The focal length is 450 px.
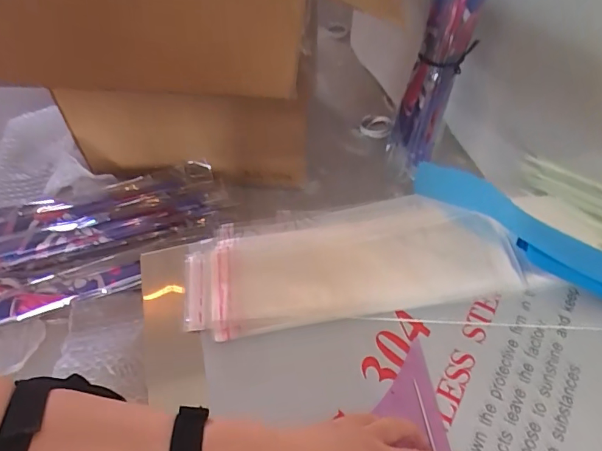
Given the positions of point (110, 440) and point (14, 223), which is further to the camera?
point (14, 223)

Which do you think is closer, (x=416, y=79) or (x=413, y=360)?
(x=413, y=360)

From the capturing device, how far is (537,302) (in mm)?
490

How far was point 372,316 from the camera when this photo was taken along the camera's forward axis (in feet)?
1.547

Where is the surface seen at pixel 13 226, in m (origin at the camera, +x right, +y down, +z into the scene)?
(-0.698, 0.003, 1.064)

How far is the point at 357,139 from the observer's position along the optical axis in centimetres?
133.8

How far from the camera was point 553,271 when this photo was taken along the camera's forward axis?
49.4cm

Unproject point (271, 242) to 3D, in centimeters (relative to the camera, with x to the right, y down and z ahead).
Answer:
(-3.5, 1.9, 52.9)

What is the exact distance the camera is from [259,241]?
1.749 ft

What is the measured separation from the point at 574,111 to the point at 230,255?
3.235ft

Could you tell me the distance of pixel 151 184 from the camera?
1105 millimetres

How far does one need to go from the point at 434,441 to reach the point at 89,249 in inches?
34.49

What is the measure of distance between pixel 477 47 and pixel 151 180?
82.5 centimetres

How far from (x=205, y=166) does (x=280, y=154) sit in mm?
189

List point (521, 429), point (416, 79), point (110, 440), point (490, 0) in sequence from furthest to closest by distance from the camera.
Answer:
point (416, 79) → point (490, 0) → point (521, 429) → point (110, 440)

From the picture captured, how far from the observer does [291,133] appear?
3.335 ft

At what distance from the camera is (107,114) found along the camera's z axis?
3.251 ft

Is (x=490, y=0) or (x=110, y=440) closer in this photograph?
(x=110, y=440)

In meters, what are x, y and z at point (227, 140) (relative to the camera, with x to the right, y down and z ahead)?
(-0.169, -0.197, 1.030)

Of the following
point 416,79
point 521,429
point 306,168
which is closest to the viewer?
point 521,429

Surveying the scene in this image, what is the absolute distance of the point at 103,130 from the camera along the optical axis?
3.466 ft

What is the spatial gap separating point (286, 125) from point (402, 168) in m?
0.382

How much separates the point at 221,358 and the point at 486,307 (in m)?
0.281
